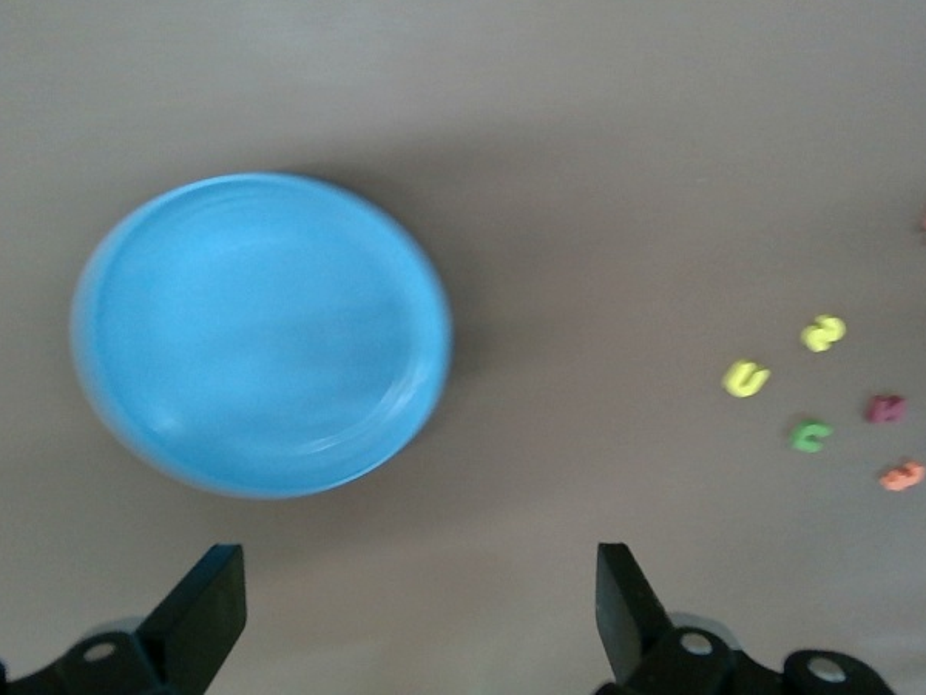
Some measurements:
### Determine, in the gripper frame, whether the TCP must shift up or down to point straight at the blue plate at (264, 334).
Up

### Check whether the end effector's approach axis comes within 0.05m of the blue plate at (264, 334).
No

